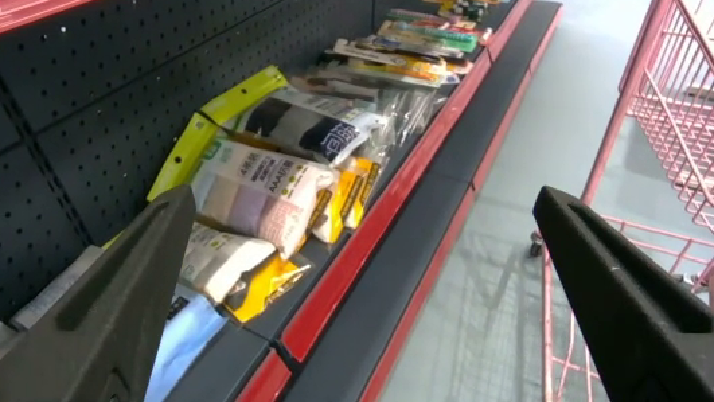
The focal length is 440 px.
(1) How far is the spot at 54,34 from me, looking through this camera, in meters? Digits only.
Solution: 0.469
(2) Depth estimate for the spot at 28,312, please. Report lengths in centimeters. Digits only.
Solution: 44.9
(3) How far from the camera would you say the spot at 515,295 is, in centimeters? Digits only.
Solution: 117.5
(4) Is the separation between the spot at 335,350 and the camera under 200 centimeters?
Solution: Yes.
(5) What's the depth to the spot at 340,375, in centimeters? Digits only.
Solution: 85.7
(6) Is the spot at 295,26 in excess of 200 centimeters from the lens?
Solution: No.
